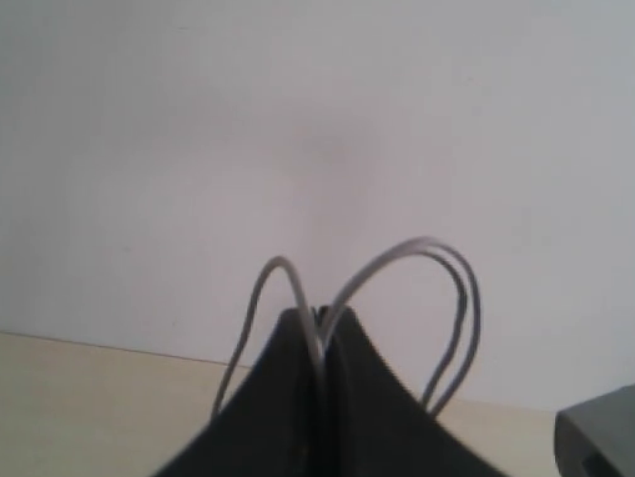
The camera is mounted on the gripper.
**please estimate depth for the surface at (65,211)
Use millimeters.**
582

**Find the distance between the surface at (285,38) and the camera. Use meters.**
0.543

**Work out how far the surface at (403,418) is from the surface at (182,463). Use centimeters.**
2.7

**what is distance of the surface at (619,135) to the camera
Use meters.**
0.704

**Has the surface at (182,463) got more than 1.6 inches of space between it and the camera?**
yes

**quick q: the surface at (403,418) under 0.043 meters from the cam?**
no

